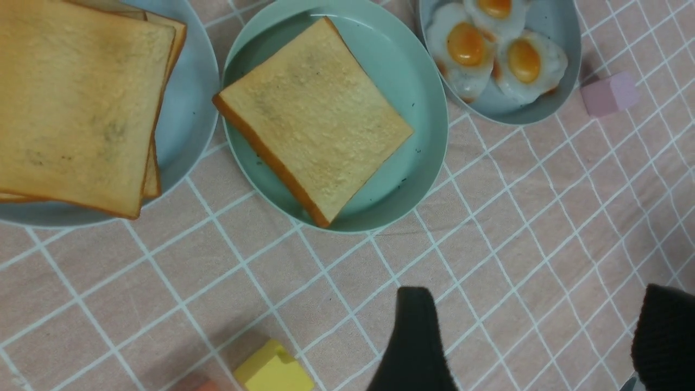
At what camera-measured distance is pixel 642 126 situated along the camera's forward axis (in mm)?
545

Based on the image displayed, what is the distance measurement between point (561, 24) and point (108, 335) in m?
0.487

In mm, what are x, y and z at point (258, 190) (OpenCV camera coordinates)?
(-64, -8, 341)

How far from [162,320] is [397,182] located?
20.7 cm

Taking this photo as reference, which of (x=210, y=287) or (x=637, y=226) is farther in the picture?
(x=637, y=226)

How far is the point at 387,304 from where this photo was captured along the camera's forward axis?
1.300ft

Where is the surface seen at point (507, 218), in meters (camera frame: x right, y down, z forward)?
(0.146, 0.015, 0.456)

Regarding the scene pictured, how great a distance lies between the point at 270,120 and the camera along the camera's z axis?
0.333 meters

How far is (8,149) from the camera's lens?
25.8 cm

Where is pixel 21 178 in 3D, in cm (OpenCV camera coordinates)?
(-17.3, -1.2, 25.9)

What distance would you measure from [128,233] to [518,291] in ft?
1.090

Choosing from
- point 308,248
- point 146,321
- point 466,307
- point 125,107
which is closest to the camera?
point 125,107

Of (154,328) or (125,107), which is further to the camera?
(154,328)

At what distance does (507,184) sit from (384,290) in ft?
0.530

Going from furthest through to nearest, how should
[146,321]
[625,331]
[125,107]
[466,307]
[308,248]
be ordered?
[625,331] > [466,307] > [308,248] > [146,321] > [125,107]

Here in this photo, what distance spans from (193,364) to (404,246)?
0.184m

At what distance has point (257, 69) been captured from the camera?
1.109 ft

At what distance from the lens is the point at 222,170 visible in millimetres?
354

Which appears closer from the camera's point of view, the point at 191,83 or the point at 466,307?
the point at 191,83

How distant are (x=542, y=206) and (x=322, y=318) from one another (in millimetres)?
245

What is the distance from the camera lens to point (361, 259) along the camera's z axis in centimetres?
39.1

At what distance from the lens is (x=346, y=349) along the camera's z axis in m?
0.378

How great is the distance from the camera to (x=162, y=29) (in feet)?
0.981
